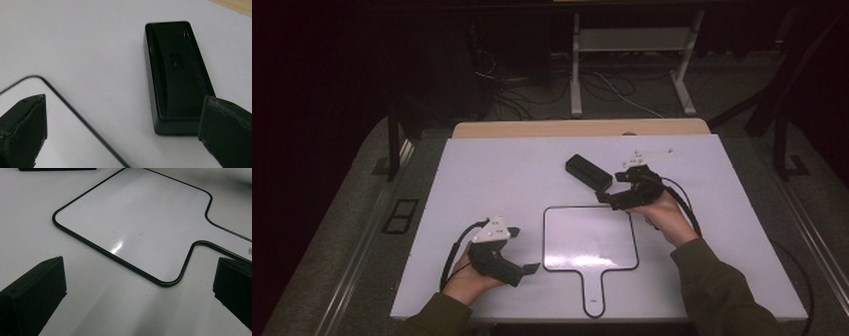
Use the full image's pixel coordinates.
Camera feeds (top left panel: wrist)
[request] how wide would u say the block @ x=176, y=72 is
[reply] Around 5.1cm.
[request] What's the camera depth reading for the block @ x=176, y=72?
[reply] Around 18.2cm.
